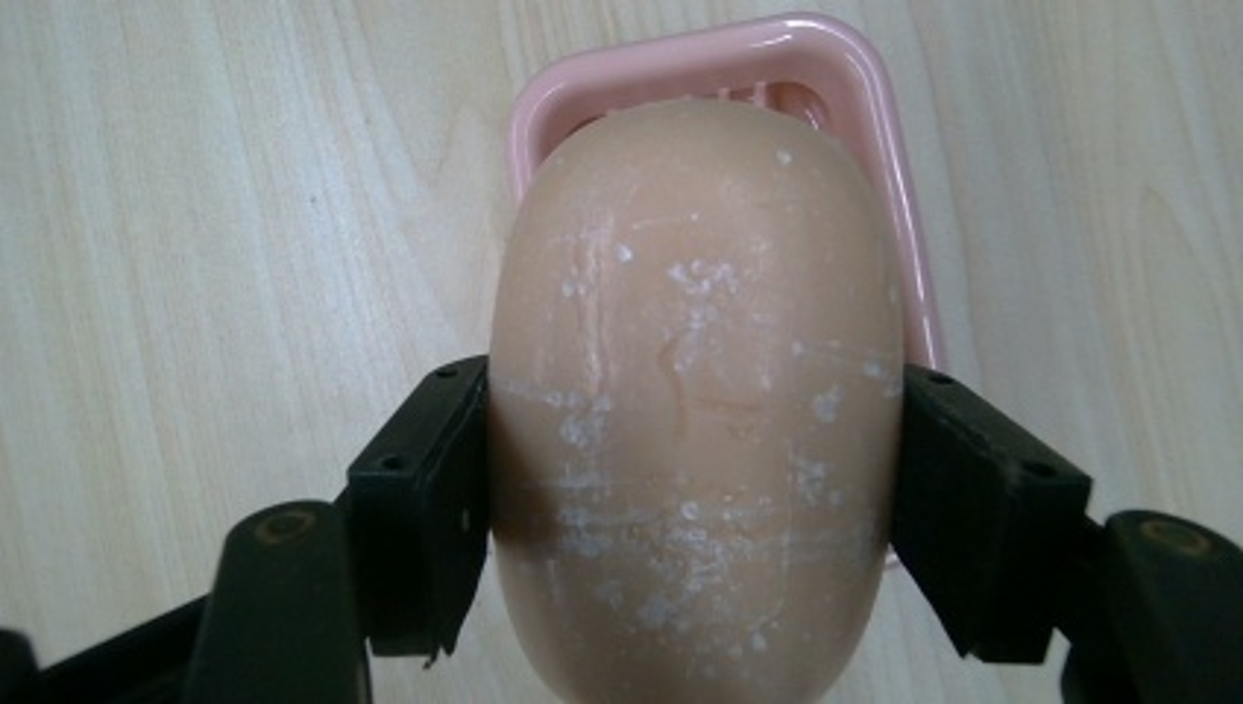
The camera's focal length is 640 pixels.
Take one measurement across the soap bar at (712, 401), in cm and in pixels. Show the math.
Physical span: about 5.1 cm
Endpoints: (491, 401), (898, 401)
Span in the image = 898 - 491 = 407 px
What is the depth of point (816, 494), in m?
0.07
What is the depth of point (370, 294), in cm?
17.1
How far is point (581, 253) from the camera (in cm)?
7.3
